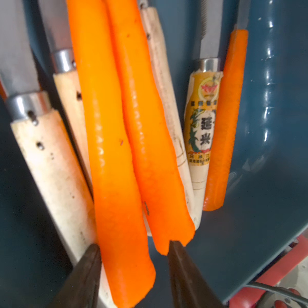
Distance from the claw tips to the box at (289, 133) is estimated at eighteen centimetres.
